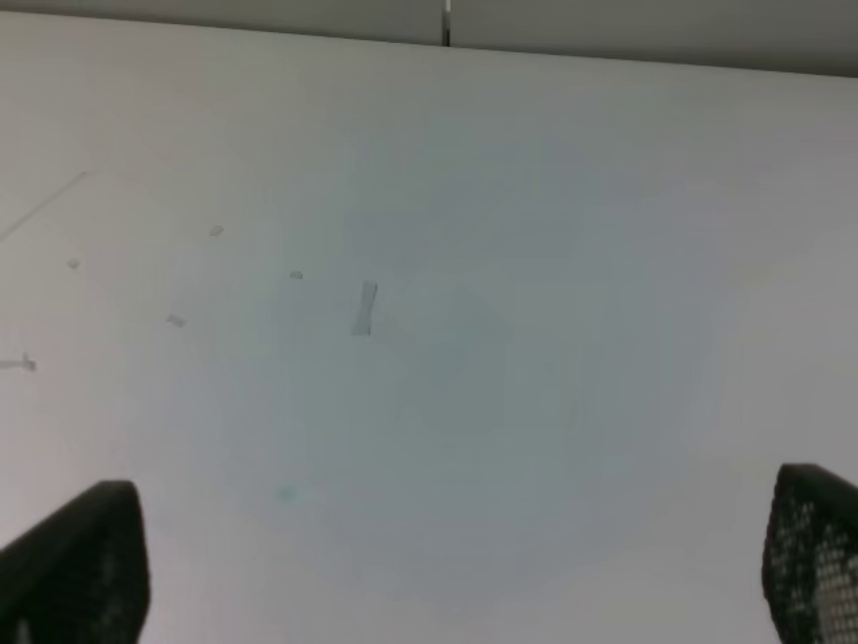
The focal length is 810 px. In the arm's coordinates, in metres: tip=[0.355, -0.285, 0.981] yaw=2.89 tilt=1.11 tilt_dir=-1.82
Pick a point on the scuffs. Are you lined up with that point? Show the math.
Scuffs: at (363, 306)
Spot straight below the gripper: below the image
Offset right in the image ≈ -0.044 m
Offset up in the image ≈ 0.274 m
Image right, in the arm's axes = (cos(yaw), sin(yaw)) = (cos(2.89), sin(2.89)) = (-0.969, 0.249)
Image up, in the arm's axes = (-sin(yaw), cos(yaw)) = (-0.249, -0.969)
Move = offset right * image right + offset up * image up = -0.044 * (-0.969, 0.249) + 0.274 * (-0.249, -0.969) = (-0.026, -0.276) m
New position = tip + move = (0.355, -0.285) + (-0.026, -0.276) = (0.329, -0.561) m
Length of the move = sqrt((-0.026)^2 + (-0.276)^2) = 0.277 m
Lined up (within 0.02 m)? 0.277 >= 0.02, so no
